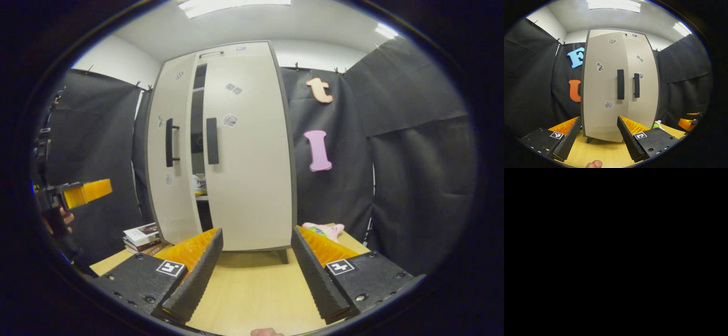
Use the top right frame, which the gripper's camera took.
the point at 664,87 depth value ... 92.5 cm
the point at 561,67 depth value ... 80.7 cm
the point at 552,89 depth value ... 68.9 cm
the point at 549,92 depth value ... 64.9 cm
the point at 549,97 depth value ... 64.0 cm
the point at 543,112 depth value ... 50.1 cm
